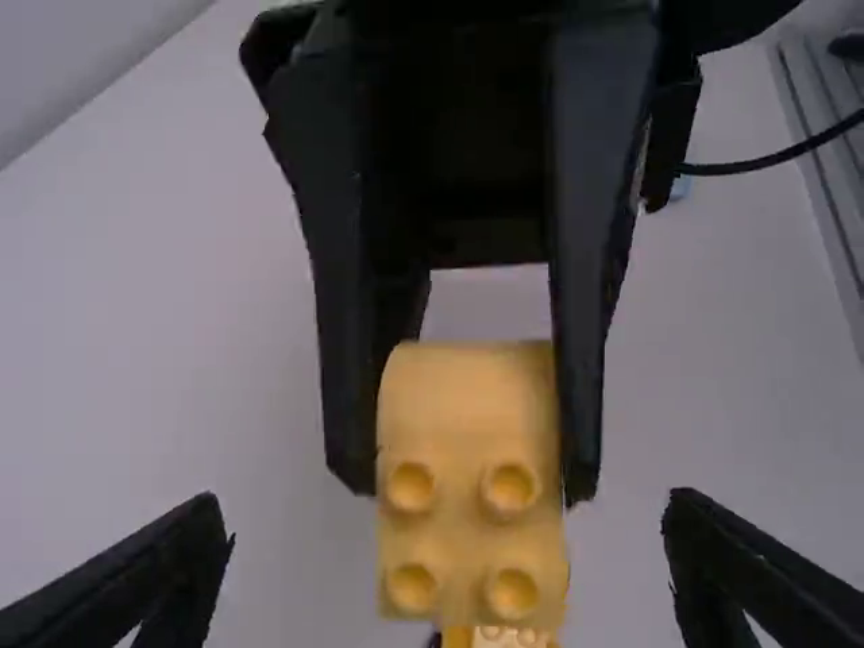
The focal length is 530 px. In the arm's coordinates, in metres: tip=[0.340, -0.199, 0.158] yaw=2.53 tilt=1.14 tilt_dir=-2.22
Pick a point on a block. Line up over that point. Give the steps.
Block: pixel (473, 473)
Spot straight below the gripper: (446, 520)
Offset right in the picture ≈ 0.002 m
Offset up in the picture ≈ 0.002 m
Picture right, in the arm's axes = (cos(yaw), sin(yaw)) = (cos(2.53), sin(2.53)) = (-0.819, 0.574)
Picture up, in the arm's axes = (-sin(yaw), cos(yaw)) = (-0.574, -0.819)
Move = offset right × picture right + offset up × picture up = 0.002 × (-0.819, 0.574) + 0.002 × (-0.574, -0.819) = (-0.003, 0.000) m
New position = tip + move = (0.340, -0.199) + (-0.003, 0.000) = (0.337, -0.199) m
Length of the move = √((-0.003)² + 0.000²) = 0.003 m
Lined up already (within 0.02 m)? 0.003 < 0.02, so yes
